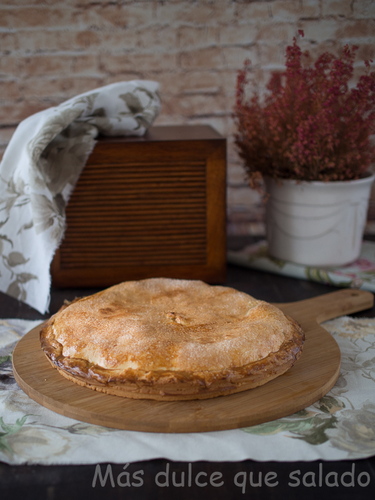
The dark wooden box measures 234 mm across.
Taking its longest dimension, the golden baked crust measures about 249 mm.
